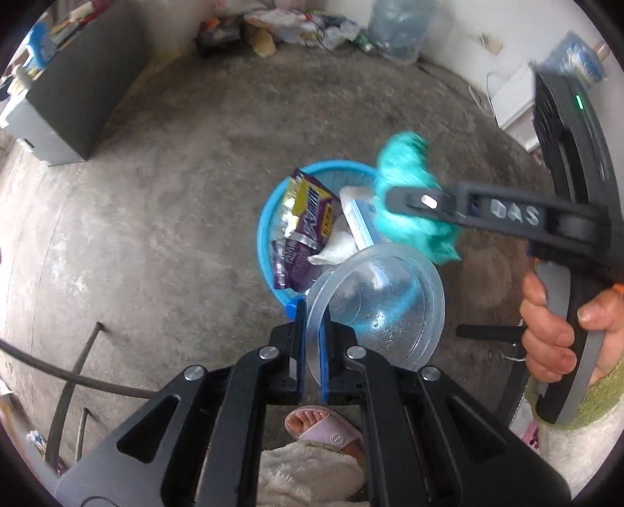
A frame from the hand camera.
In this image, the depth of point [323, 347] is roughly 0.087 m.
Seen from the camera, point [225, 137] lies at a depth of 0.586 m.
Point [183, 187] appears at a camera distance of 0.542 m.
Along the camera's viewing axis, point [342, 231] is 0.373 m out.
